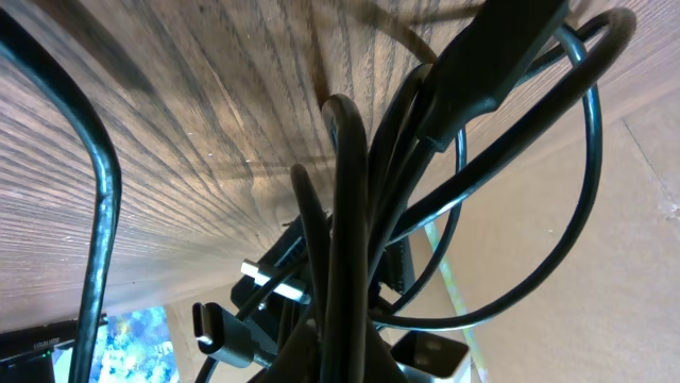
<question>I want the depth gap: how far behind the spot at 316,51 is the spot at 67,193?</question>
<answer>around 1.1 inches</answer>
<question>I want the depth gap: how far behind the spot at 168,159 is the spot at 137,362?</question>
<answer>around 34.6 inches</answer>
<question>Now find how far the spot at 67,193 is from the spot at 137,362.</question>
<answer>around 44.3 inches</answer>
<question>Camera distance of the spot at 124,100?</question>
<answer>around 3.1 inches</answer>
<question>how about the spot at 311,43, is it farther than 6.5 inches from the camera
Reply YES or NO.</question>
<answer>NO</answer>
<question>How far into the scene is the spot at 398,45, counting from the camera?</question>
<answer>around 3.7 inches</answer>
